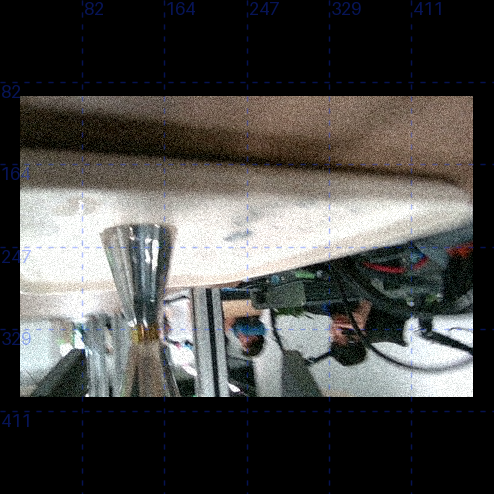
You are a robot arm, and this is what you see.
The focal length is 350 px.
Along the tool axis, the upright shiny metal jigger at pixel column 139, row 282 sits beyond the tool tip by 1 centimetre.
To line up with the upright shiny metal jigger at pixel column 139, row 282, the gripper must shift left.
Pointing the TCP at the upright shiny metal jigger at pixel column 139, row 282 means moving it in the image up.
